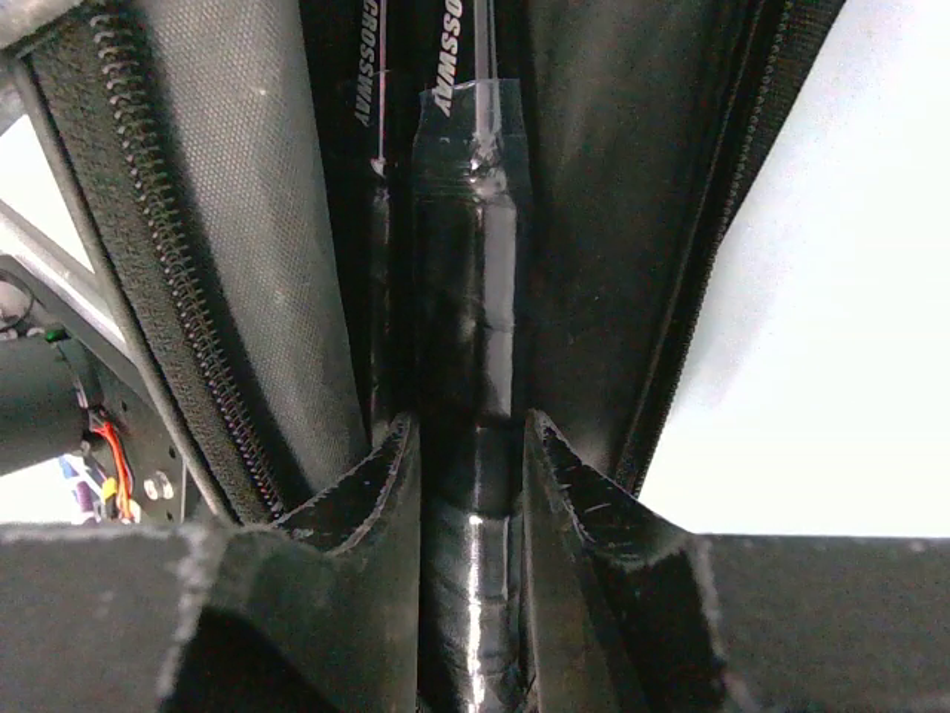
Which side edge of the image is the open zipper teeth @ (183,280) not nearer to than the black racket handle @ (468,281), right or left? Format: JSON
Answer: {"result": "right"}
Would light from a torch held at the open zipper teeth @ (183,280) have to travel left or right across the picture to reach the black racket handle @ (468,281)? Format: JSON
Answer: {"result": "right"}
